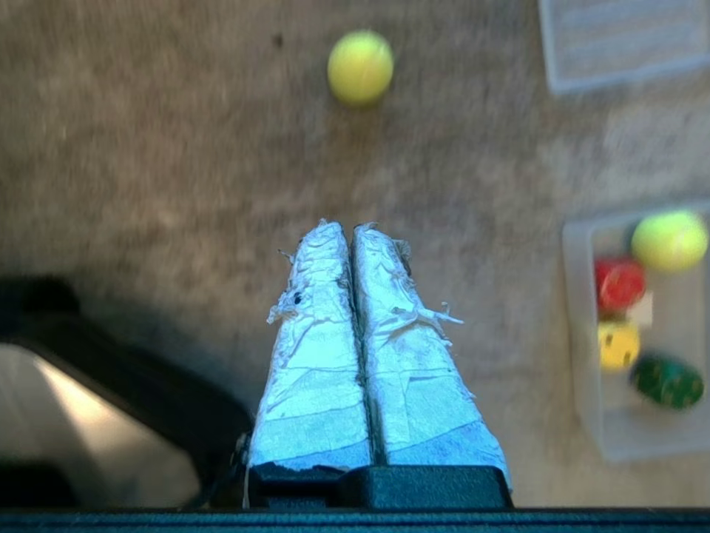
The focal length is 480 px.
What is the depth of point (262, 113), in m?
0.545
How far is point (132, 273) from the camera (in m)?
0.593
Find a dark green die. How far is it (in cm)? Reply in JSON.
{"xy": [668, 380], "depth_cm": 54.2}
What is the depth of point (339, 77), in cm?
48.9
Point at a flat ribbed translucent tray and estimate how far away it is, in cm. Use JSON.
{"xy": [634, 41], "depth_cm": 51.0}
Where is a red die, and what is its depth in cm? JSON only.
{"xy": [618, 284], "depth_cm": 52.1}
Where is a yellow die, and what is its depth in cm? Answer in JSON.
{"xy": [618, 346], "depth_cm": 53.4}
